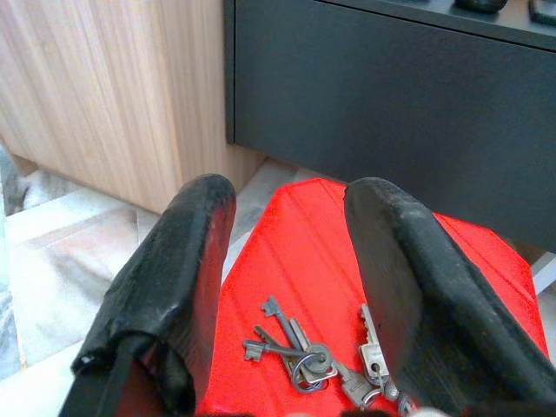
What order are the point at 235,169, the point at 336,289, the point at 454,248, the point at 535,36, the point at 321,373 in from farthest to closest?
the point at 235,169
the point at 535,36
the point at 336,289
the point at 321,373
the point at 454,248

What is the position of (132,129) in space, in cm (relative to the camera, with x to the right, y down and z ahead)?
(-26.8, -13.3, 65.3)

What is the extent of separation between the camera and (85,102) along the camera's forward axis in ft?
2.168

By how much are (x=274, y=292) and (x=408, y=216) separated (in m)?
0.232

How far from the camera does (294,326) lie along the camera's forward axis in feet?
0.860

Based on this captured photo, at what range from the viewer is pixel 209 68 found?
637 mm

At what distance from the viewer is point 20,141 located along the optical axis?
0.863 meters

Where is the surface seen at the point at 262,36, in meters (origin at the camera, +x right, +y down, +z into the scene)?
(-0.025, -0.285, 0.609)

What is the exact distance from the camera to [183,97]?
59.7cm

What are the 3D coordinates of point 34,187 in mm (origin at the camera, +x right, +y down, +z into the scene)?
(-654, -36, 948)

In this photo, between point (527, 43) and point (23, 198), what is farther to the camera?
point (23, 198)

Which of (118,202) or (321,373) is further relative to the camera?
(118,202)

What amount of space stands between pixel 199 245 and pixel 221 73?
673mm

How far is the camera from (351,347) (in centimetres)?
25.9

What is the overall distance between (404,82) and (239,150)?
434 mm

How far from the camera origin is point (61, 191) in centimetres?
94.5

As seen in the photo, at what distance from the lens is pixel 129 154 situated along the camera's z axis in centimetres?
70.9

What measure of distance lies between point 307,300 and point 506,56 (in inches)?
17.88

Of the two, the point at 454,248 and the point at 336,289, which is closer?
the point at 454,248

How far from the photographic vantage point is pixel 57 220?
0.876 metres

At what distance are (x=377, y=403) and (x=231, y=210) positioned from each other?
205 mm

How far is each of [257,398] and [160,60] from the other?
478 millimetres

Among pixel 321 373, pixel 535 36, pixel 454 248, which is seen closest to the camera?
pixel 454 248
